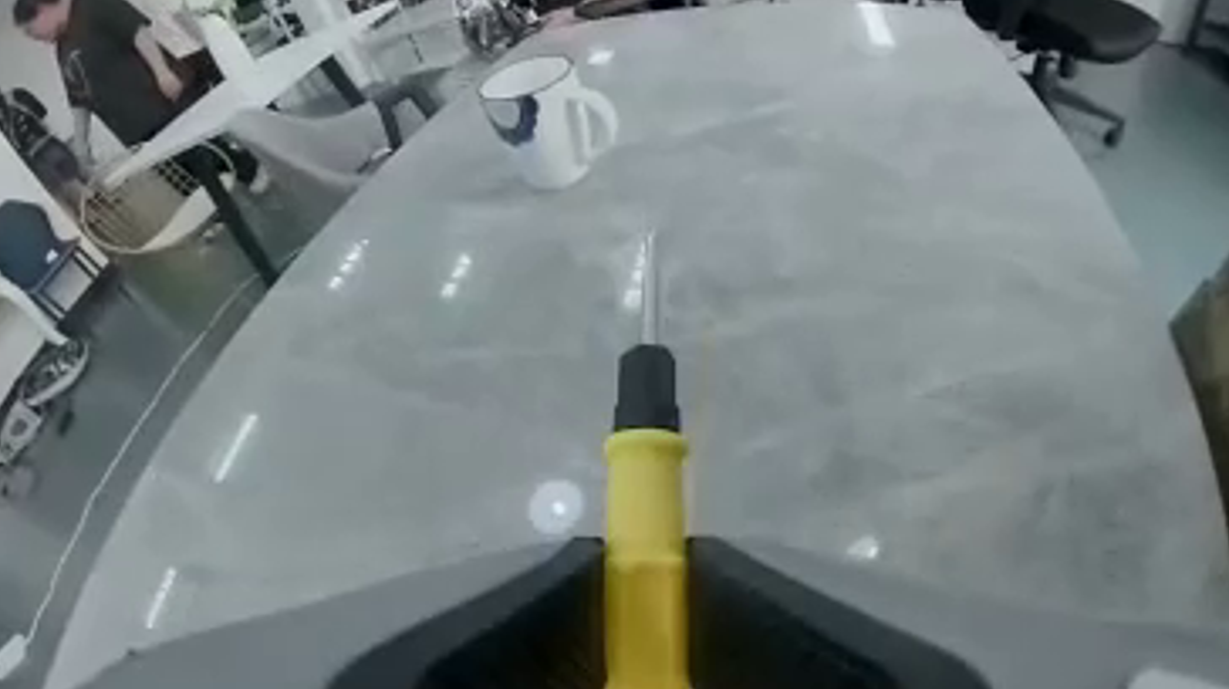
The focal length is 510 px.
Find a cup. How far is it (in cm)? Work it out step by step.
Pixel: (555, 126)
Opposite edges: (508, 144), (593, 89)
Apparent size = sqrt((593 - 508)^2 + (144 - 89)^2) = 101 px
Actual size ≈ 7.8 cm
Depth = focal length * actual size / apparent size = 510 * 7.8 / 101 = 39.4 cm
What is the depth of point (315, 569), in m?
0.233
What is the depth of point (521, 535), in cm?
23.2
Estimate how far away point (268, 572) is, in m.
0.234
